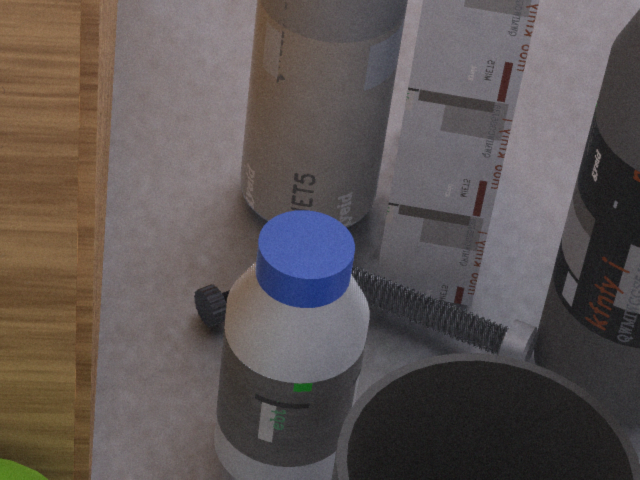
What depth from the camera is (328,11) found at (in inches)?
26.23

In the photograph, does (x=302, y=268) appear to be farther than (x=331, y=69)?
No

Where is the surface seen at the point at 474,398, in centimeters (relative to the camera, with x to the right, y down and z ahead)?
(4.7, 4.8, 59.6)

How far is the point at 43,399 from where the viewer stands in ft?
1.887

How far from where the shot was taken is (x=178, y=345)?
0.700m

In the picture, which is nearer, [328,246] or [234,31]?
[328,246]

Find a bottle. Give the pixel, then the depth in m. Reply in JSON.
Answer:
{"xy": [291, 352], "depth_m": 0.609}

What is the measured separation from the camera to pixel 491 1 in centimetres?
62.9

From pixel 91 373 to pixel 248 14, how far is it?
294mm

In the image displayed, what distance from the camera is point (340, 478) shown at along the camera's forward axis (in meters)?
0.547

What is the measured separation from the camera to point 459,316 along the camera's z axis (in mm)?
705

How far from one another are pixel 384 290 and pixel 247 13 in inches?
7.13

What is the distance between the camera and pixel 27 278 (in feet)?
1.767

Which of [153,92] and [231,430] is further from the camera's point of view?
[153,92]

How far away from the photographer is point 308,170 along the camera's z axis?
71.8 cm

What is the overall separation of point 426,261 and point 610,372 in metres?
0.081

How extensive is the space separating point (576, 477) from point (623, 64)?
129 millimetres

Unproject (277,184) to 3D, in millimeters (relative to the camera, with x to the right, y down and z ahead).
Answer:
(-16, -21, 728)
